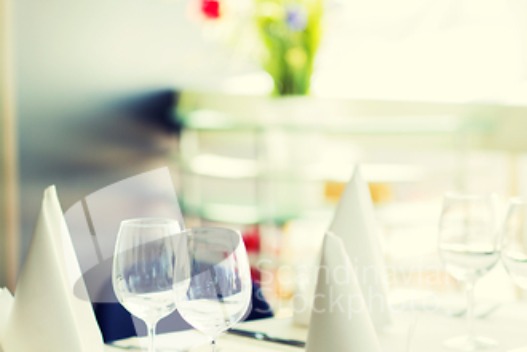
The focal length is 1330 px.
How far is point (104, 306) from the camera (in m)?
2.206
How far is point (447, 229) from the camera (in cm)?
185.4
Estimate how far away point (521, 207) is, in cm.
178.0
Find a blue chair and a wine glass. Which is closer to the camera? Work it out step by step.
Blue chair: at (126, 327), depth ≈ 224.7 cm
Wine glass: at (213, 296), depth ≈ 148.1 cm
Depths: 148.1 < 224.7
Closer to the camera: wine glass
